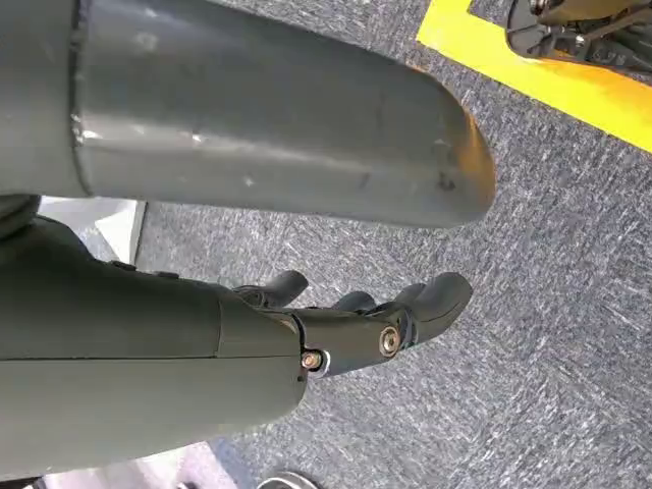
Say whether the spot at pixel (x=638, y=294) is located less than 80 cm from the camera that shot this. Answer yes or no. yes
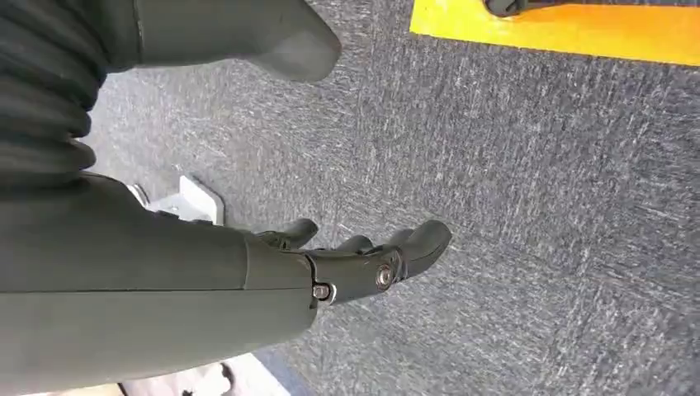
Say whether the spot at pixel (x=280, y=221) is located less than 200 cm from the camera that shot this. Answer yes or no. yes
